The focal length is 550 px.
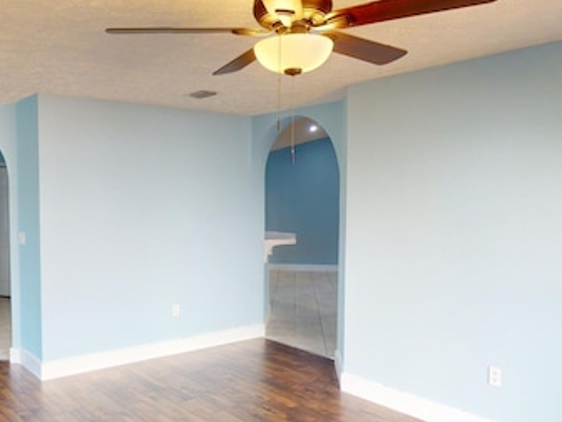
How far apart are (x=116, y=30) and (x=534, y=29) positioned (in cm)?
205

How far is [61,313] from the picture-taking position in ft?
13.6

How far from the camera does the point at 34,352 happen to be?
4217 millimetres

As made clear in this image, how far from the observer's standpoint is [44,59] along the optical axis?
303 cm

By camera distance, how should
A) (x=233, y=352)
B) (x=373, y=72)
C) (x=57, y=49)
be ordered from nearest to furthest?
(x=57, y=49)
(x=373, y=72)
(x=233, y=352)

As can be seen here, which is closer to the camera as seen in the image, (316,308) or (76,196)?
(76,196)

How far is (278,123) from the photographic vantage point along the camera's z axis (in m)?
5.17

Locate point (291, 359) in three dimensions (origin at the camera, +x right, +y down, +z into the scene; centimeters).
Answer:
(8, 131, 486)

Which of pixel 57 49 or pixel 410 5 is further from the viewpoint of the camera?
pixel 57 49

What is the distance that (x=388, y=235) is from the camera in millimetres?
3895

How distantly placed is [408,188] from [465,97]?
65cm

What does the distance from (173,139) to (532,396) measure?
3326mm

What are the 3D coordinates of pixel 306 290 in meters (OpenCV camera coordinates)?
(0.36, 1.22, 8.44)

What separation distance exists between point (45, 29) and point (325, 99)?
2.60 metres

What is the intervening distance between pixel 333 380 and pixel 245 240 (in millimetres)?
1739

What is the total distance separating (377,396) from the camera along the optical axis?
3.93 metres

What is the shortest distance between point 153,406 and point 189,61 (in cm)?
230

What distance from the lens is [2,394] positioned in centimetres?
371

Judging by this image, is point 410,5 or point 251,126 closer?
point 410,5

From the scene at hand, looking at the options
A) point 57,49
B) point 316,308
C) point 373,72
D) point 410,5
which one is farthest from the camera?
point 316,308

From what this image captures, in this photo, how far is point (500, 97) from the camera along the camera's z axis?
11.0 feet

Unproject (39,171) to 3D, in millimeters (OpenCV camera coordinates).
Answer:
(-1871, -307, 4023)

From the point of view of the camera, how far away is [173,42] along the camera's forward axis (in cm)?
281
